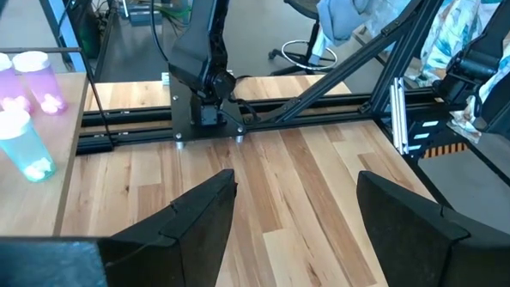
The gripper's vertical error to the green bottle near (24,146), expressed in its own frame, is 2.7cm down.
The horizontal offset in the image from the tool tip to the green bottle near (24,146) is 21.0cm left.
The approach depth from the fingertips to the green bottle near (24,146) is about 10.4cm.
